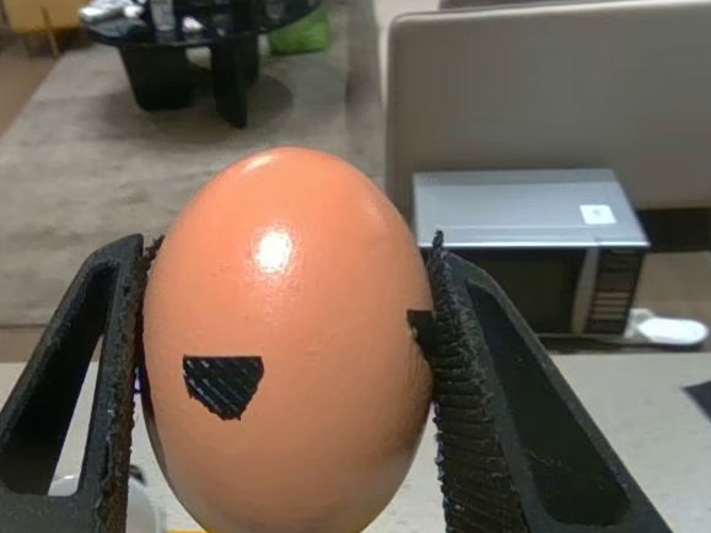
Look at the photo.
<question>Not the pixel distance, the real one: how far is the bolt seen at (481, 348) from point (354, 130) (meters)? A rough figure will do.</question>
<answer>can't see any bolt</answer>
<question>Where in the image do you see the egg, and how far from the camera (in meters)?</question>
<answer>(280, 357), 0.1 metres</answer>
